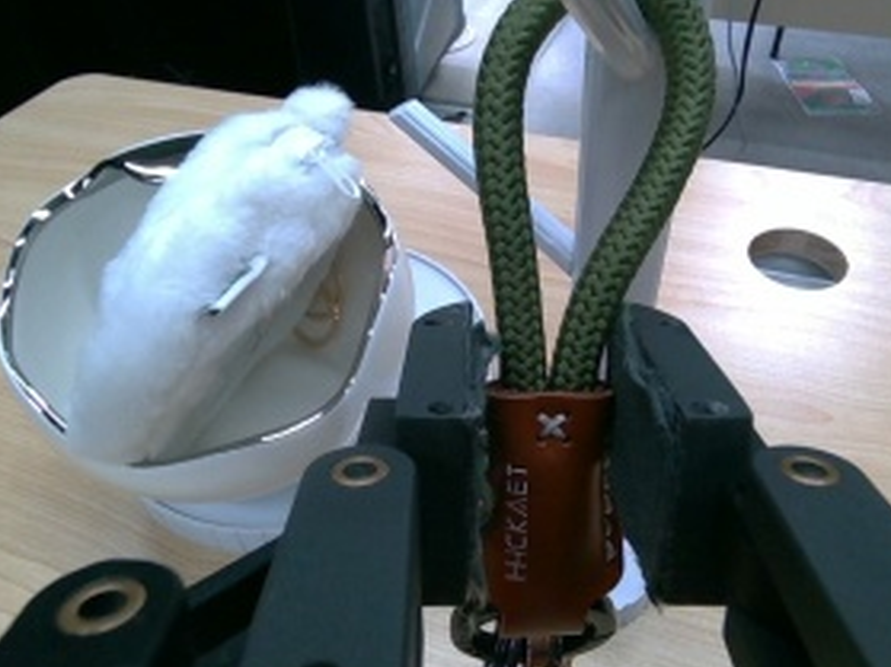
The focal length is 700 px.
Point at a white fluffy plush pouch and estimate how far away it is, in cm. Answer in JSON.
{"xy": [212, 276], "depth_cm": 17.0}
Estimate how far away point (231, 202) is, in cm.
17.8
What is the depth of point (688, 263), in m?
0.363
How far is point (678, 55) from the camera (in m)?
0.087
